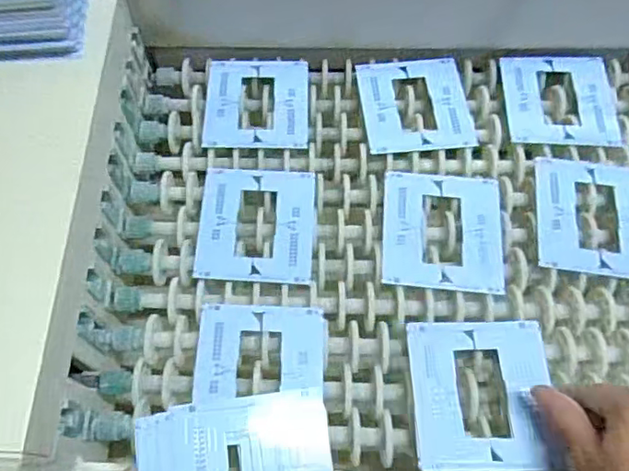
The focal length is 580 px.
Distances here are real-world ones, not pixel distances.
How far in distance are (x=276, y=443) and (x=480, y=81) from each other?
1.370ft

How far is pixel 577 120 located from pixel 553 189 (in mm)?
85

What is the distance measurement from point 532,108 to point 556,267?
6.40 inches

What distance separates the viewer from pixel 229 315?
0.471m

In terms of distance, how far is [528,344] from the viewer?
1.524 feet

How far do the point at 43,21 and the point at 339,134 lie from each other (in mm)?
277

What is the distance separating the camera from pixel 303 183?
20.58 inches

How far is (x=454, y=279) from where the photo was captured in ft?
1.634

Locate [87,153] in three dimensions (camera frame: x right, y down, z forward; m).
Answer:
(-0.178, -0.064, 0.434)

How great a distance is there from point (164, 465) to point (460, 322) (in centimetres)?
25.2

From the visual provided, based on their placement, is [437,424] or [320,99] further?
[320,99]

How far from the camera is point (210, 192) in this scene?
52.0 cm

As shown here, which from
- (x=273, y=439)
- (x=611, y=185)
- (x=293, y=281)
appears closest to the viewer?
(x=273, y=439)

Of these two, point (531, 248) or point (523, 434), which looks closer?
point (523, 434)

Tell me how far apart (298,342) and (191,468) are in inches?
5.20

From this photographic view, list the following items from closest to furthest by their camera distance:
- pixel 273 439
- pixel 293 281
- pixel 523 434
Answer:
pixel 273 439 → pixel 523 434 → pixel 293 281

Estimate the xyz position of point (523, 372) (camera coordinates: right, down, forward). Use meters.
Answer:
(0.157, 0.103, 0.456)

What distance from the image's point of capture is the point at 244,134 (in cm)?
54.8

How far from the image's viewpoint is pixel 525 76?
582 millimetres

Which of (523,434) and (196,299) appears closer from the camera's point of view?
(523,434)

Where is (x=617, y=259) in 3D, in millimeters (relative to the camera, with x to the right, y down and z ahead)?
(254, 20, 510)

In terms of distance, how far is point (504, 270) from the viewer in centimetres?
50.2

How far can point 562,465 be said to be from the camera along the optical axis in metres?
0.425
